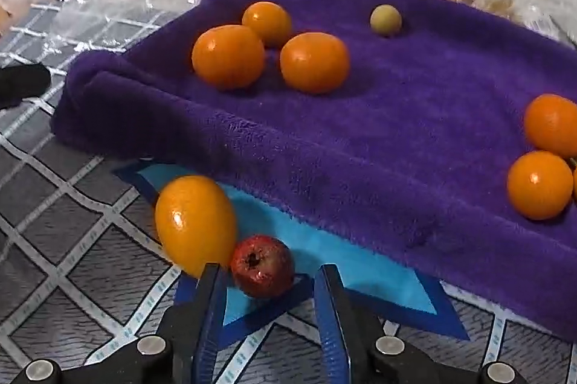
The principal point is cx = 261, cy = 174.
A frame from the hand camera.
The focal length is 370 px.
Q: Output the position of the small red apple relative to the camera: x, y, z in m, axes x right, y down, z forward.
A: -0.003, 0.030, 0.126
